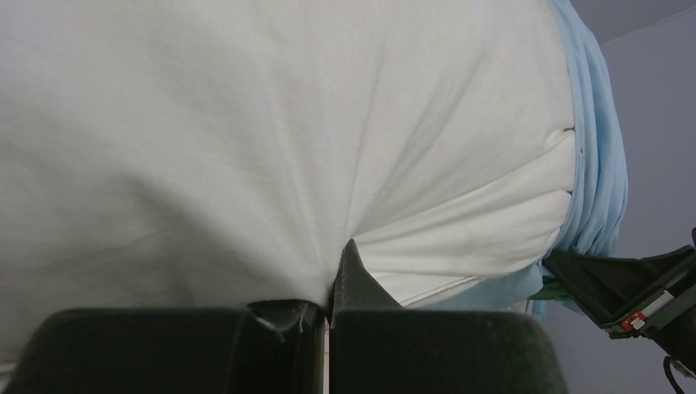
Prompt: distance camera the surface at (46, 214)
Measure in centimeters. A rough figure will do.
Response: 7 cm

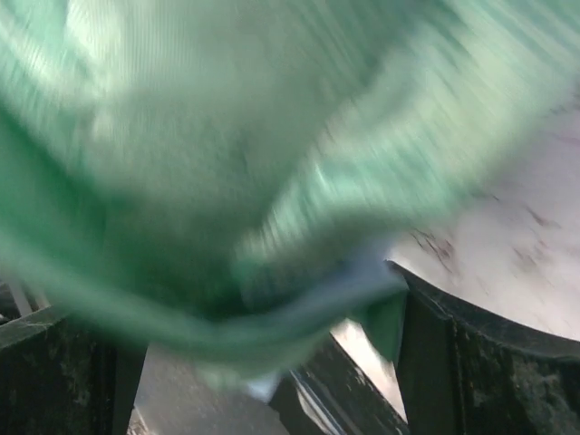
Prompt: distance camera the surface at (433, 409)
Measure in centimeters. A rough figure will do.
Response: 10 cm

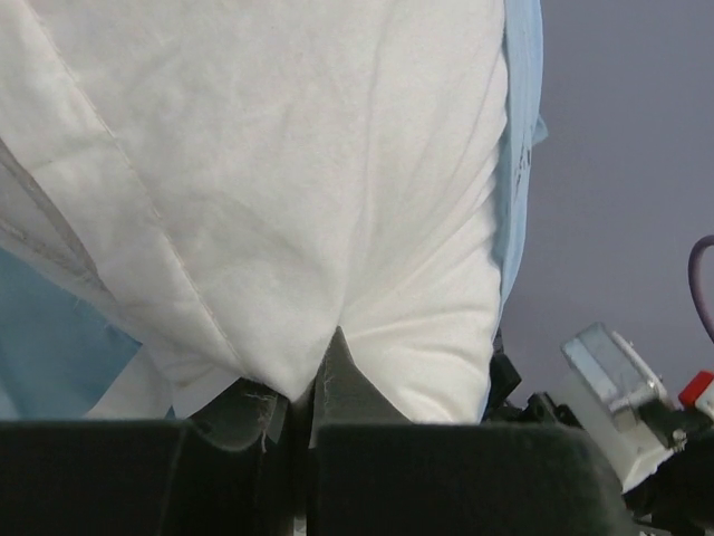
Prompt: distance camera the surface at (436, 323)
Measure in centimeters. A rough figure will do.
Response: 16 cm

